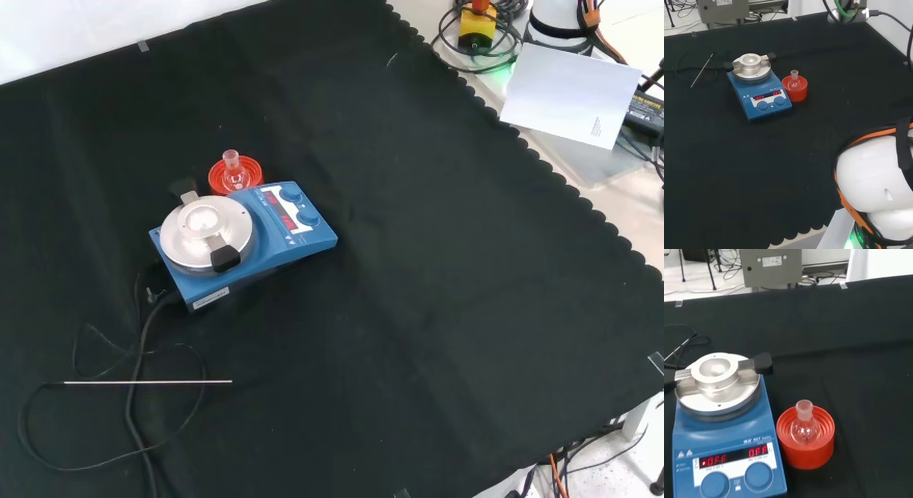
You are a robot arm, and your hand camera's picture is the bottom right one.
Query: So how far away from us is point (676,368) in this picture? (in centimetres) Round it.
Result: 71 centimetres
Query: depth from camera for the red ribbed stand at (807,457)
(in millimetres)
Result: 487 millimetres
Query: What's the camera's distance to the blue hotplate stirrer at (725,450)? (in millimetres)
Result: 478 millimetres
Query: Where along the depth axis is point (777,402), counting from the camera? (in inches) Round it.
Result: 24 inches
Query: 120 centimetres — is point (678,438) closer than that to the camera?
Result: yes
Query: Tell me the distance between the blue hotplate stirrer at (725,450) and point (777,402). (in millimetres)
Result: 169 millimetres
